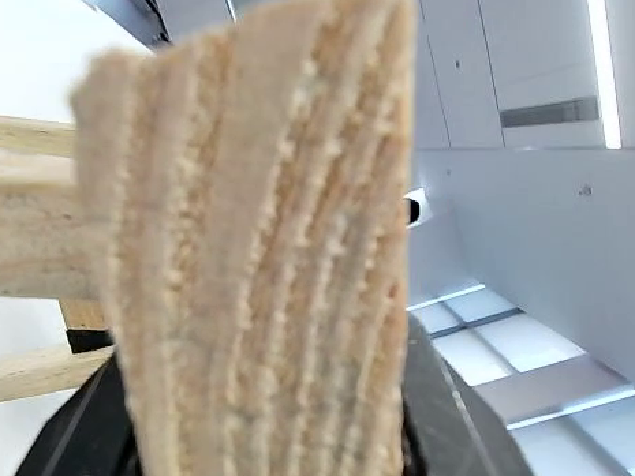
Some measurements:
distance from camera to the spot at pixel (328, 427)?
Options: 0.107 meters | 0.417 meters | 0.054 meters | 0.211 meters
0.054 meters

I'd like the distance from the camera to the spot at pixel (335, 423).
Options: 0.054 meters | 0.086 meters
0.054 meters

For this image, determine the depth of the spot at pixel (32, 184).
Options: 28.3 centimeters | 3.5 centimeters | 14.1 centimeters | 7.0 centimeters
7.0 centimeters

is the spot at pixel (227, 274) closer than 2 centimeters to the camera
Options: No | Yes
No

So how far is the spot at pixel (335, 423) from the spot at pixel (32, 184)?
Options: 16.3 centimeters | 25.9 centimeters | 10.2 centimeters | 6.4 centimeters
6.4 centimeters

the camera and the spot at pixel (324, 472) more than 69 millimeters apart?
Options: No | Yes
No

